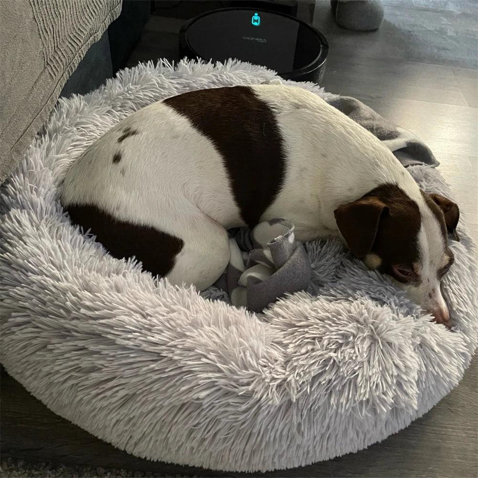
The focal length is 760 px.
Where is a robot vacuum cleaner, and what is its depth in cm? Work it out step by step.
Location: (256, 41)
Endpoints: (182, 28), (327, 52)
Size in the image = sqrt((327 - 182)^2 + (52 - 28)^2) = 147 px
Physical size: about 32.3 cm
Depth = focal length * physical size / size in the image = 760 * 32.3 / 147 = 167.0 cm
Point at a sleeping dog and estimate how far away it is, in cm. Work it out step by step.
Location: (255, 182)
Endpoints: (75, 162), (456, 213)
Size in the image = sqrt((456 - 75)^2 + (213 - 162)^2) = 384 px
Physical size: about 53.4 cm
Depth = focal length * physical size / size in the image = 760 * 53.4 / 384 = 105.7 cm
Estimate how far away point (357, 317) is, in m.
0.986
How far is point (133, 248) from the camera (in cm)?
101.8
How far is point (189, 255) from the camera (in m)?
1.045
